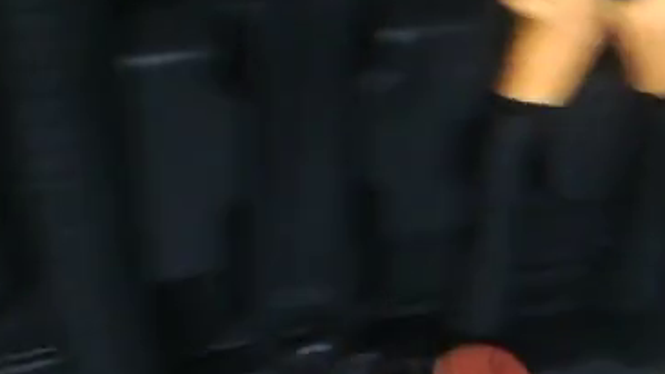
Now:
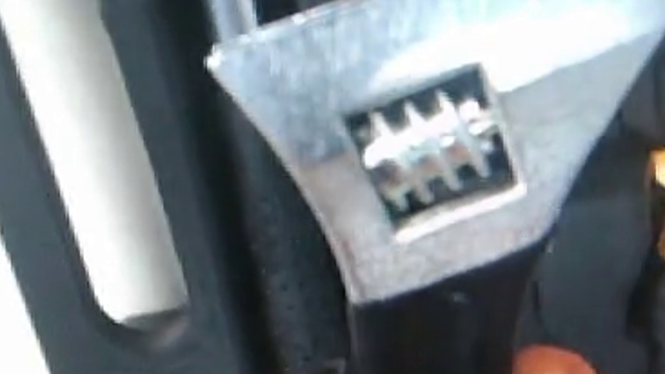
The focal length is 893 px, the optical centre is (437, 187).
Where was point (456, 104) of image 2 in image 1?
out of view
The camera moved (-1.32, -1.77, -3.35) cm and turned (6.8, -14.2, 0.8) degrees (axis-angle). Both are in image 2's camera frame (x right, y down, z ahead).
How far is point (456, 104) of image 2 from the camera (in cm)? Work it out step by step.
Same point in image 1: out of view, so can't triangulate
Estimated depth ≈ 9.3 cm
